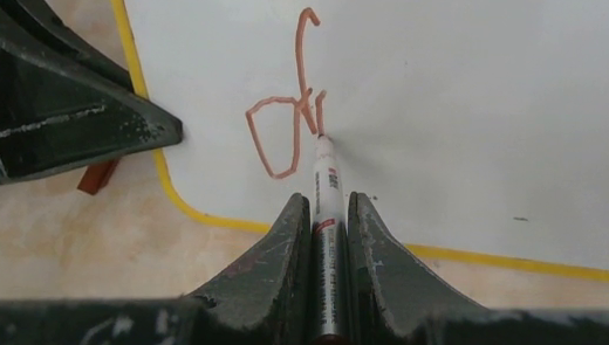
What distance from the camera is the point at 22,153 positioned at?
9.58 inches

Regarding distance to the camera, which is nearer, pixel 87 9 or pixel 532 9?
pixel 532 9

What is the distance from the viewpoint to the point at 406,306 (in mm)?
75

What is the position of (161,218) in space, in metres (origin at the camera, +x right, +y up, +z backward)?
(-0.084, -0.027, -0.311)

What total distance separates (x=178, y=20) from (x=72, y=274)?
0.593 feet

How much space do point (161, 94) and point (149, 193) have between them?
100mm

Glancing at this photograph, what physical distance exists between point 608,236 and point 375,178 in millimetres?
100

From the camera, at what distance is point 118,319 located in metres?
0.04

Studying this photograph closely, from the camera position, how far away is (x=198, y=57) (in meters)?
0.22

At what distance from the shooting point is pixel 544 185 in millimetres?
198

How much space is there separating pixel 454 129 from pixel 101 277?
0.730 feet

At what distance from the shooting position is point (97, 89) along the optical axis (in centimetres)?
23.1

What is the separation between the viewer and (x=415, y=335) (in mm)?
43

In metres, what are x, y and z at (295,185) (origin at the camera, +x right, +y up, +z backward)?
(-0.004, -0.006, -0.242)

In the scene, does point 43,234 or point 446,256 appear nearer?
point 446,256

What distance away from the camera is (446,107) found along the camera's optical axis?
19.3 cm

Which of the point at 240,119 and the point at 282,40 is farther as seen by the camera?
the point at 240,119

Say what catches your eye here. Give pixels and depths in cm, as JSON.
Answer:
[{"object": "marker", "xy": [324, 185], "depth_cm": 16.4}]
